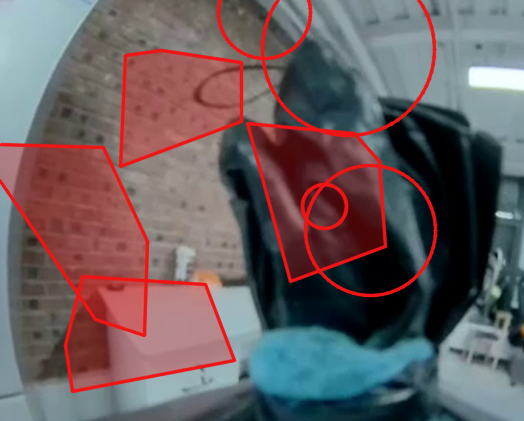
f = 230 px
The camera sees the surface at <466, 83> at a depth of 5.4 ft.
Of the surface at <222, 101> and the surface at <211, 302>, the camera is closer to the surface at <211, 302>.
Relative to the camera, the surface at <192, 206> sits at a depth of 4.1 ft.
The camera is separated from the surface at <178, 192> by 3.9 ft.
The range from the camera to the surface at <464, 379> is 4.1 ft.
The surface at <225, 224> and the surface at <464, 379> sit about 8.2 ft from each other.
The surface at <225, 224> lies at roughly 4.6 ft from the camera.
